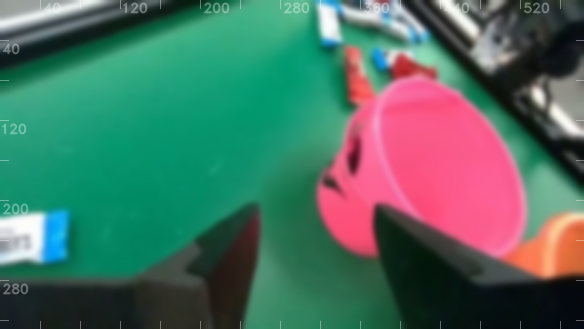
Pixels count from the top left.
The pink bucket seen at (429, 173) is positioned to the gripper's right.
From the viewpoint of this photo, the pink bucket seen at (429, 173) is 0.308 meters away.
